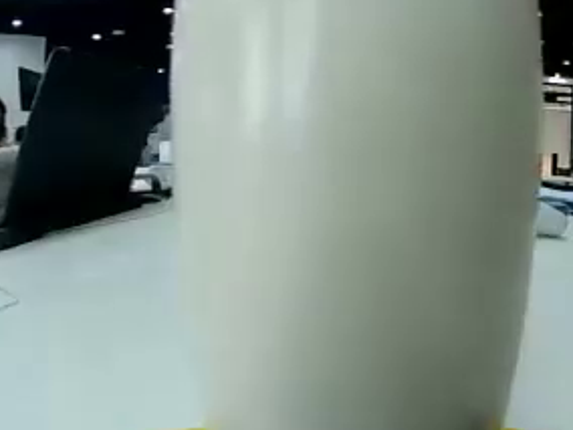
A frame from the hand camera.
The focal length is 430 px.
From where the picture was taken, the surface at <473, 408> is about 57 mm away.
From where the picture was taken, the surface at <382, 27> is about 45 mm away.
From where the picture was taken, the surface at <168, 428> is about 133 mm away.
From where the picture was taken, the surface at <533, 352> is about 174 mm away.
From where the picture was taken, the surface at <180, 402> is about 149 mm away.
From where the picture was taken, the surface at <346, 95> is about 47 mm away.
